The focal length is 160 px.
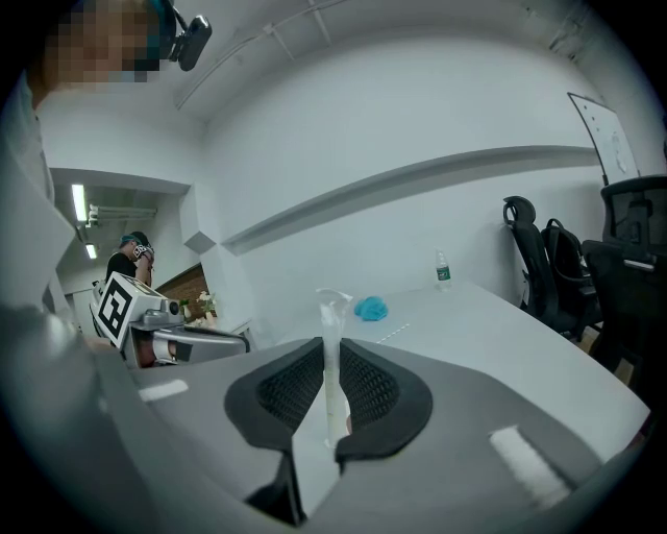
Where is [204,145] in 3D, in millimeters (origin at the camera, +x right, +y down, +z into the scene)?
(-1464, -1338, 1236)

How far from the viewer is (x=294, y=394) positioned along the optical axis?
69 millimetres

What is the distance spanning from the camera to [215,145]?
1.195 m

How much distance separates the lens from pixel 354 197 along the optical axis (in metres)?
1.051

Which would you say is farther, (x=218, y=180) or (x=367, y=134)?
(x=218, y=180)

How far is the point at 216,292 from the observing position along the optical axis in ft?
4.453

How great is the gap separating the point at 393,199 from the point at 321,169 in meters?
0.519

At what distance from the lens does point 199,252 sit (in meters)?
1.374

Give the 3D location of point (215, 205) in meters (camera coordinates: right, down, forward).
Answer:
(-1.149, -0.555, 1.271)

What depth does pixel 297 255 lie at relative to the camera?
4.016ft

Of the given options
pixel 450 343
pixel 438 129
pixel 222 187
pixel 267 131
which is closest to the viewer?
pixel 450 343

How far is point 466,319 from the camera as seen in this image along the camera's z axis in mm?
437

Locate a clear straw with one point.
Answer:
(331, 319)

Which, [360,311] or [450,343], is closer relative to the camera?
[450,343]

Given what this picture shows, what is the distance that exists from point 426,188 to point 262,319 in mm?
1776

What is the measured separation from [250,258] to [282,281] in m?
0.403

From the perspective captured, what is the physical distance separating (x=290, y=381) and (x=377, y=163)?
1069 millimetres

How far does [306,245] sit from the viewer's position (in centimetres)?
119.3
